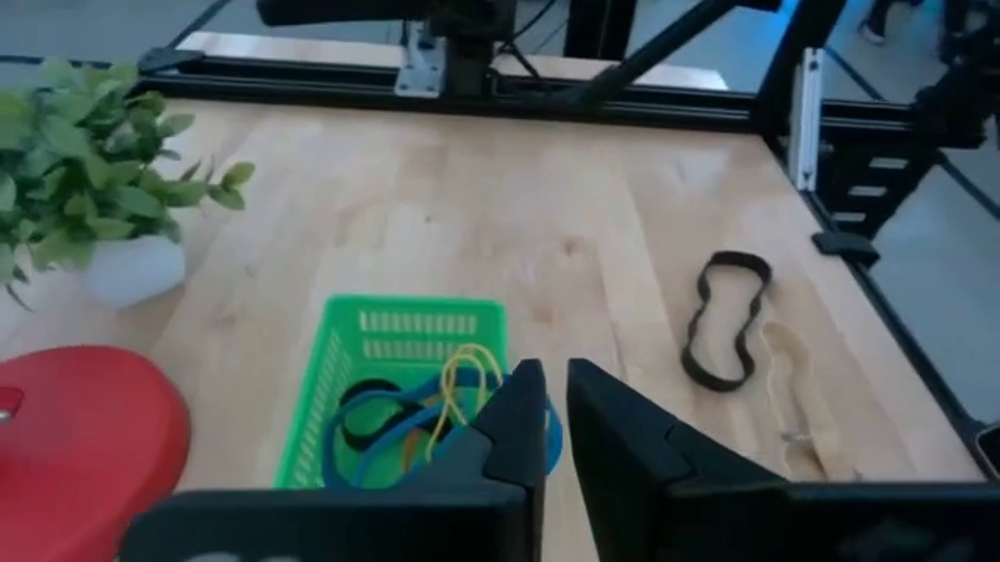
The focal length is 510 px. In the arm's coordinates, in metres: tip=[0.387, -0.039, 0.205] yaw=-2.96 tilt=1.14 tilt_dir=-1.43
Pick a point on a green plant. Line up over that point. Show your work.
Green plant: at (88, 194)
Spot straight below the gripper: below the picture
Offset right in the picture ≈ -0.234 m
Offset up in the picture ≈ 0.168 m
Picture right, in the arm's axes = (cos(yaw), sin(yaw)) = (cos(-2.96), sin(-2.96)) = (-0.984, -0.181)
Picture up, in the arm's axes = (-sin(yaw), cos(yaw)) = (0.181, -0.984)
Move = offset right * picture right + offset up * picture up = -0.234 * (-0.984, -0.181) + 0.168 * (0.181, -0.984) = (0.261, -0.123) m
Target = tip + move = (0.387, -0.039) + (0.261, -0.123) = (0.648, -0.162) m
Length of the move = sqrt(0.261^2 + (-0.123)^2) = 0.289 m
Lined up before the move (within 0.02 m)? 0.289 >= 0.02, so no
